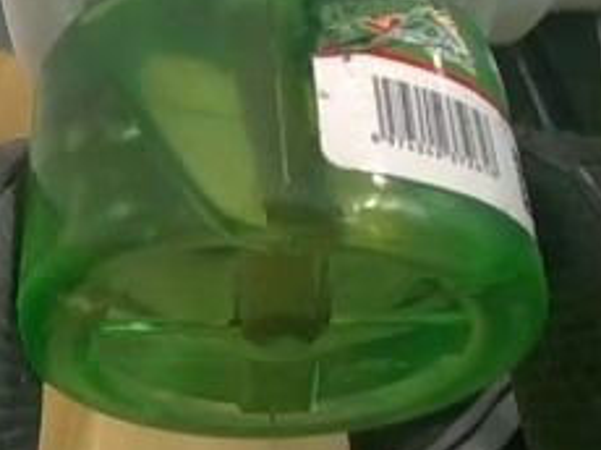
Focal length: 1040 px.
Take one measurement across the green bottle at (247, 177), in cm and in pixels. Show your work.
True size ≈ 3.9 cm
Endpoints: (30, 177), (521, 177)
Apparent size = 521 - 30 = 491 px
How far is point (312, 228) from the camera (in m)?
0.070
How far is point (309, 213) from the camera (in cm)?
7.0
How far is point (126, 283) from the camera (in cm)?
7.7
